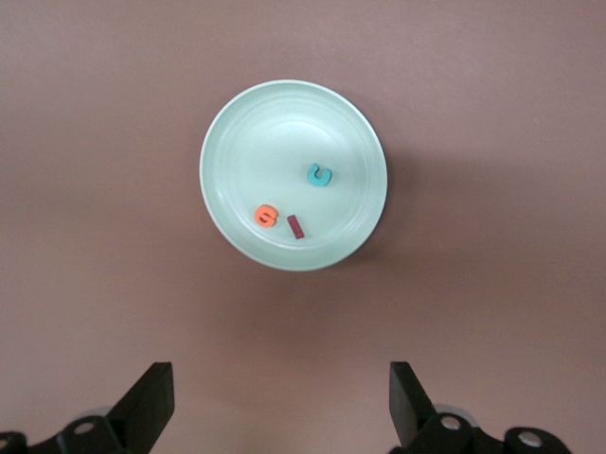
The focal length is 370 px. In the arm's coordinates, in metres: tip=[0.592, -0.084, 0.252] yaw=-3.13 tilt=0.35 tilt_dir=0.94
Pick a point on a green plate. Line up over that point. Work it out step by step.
Green plate: pixel (237, 160)
Spot straight below the gripper: (344, 207)
Error right in the image ≈ -0.116 m
Error up in the image ≈ 0.048 m
Image right, in the arm's axes = (cos(yaw), sin(yaw)) = (cos(-3.13), sin(-3.13)) = (-1.000, -0.012)
Image up, in the arm's axes = (-sin(yaw), cos(yaw)) = (0.012, -1.000)
Move = error right × image right + error up × image up = -0.116 × (-1.000, -0.012) + 0.048 × (0.012, -1.000) = (0.117, -0.047) m
New position = tip + move = (0.592, -0.084) + (0.117, -0.047) = (0.709, -0.131) m
Distance to move = √(0.117² + (-0.047)²) = 0.126 m
Already lined up (within 0.02 m)? 0.126 ≥ 0.02, so no
